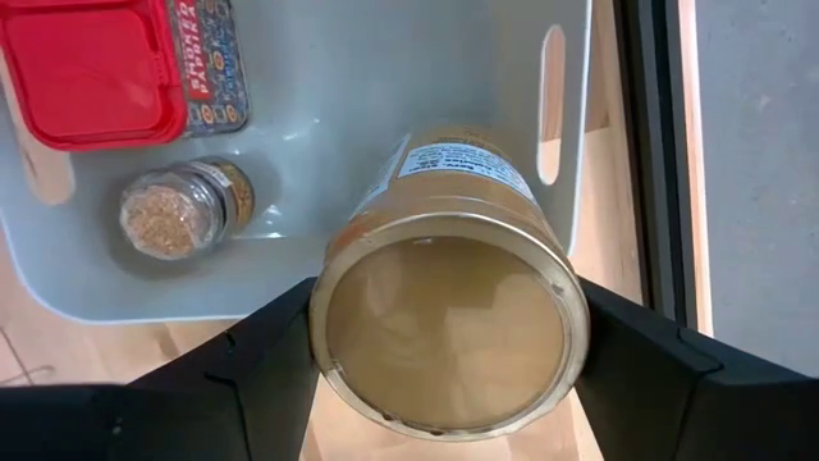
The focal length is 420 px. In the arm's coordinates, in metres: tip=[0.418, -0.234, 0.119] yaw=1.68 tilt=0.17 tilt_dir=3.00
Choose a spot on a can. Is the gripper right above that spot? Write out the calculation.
Can: pixel (448, 301)
Where the gripper would land: (447, 297)
Offset right in the image ≈ -0.004 m
Offset up in the image ≈ 0.008 m
Image right, in the arm's axes = (cos(yaw), sin(yaw)) = (cos(1.68), sin(1.68)) = (-0.109, 0.994)
Image up, in the arm's axes = (-sin(yaw), cos(yaw)) = (-0.994, -0.109)
Move = offset right × image right + offset up × image up = -0.004 × (-0.109, 0.994) + 0.008 × (-0.994, -0.109) = (-0.008, -0.005) m
New position = tip + move = (0.418, -0.234) + (-0.008, -0.005) = (0.410, -0.239) m
Distance to move = √((-0.008)² + (-0.005)²) = 0.009 m
Lined up (within 0.02 m)? 0.009 < 0.02, so yes
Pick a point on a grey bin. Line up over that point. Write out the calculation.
Grey bin: pixel (384, 77)
Where the gripper would land: (447, 297)
Offset right in the image ≈ -0.018 m
Offset up in the image ≈ 0.072 m
Image right, in the arm's axes = (cos(yaw), sin(yaw)) = (cos(1.68), sin(1.68)) = (-0.109, 0.994)
Image up, in the arm's axes = (-sin(yaw), cos(yaw)) = (-0.994, -0.109)
Move = offset right × image right + offset up × image up = -0.018 × (-0.109, 0.994) + 0.072 × (-0.994, -0.109) = (-0.070, -0.026) m
New position = tip + move = (0.418, -0.234) + (-0.070, -0.026) = (0.348, -0.260) m
Distance to move = √((-0.070)² + (-0.026)²) = 0.075 m
Lined up before moving (within 0.02 m)? 0.075 ≥ 0.02, so no
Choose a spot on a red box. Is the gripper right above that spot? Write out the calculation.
Red box: pixel (90, 64)
Where the gripper would land: (447, 297)
Offset right in the image ≈ -0.105 m
Offset up in the image ≈ 0.063 m
Image right, in the arm's axes = (cos(yaw), sin(yaw)) = (cos(1.68), sin(1.68)) = (-0.109, 0.994)
Image up, in the arm's axes = (-sin(yaw), cos(yaw)) = (-0.994, -0.109)
Move = offset right × image right + offset up × image up = -0.105 × (-0.109, 0.994) + 0.063 × (-0.994, -0.109) = (-0.051, -0.111) m
New position = tip + move = (0.418, -0.234) + (-0.051, -0.111) = (0.367, -0.345) m
Distance to move = √((-0.051)² + (-0.111)²) = 0.122 m
Lined up (within 0.02 m)? 0.122 ≥ 0.02, so no
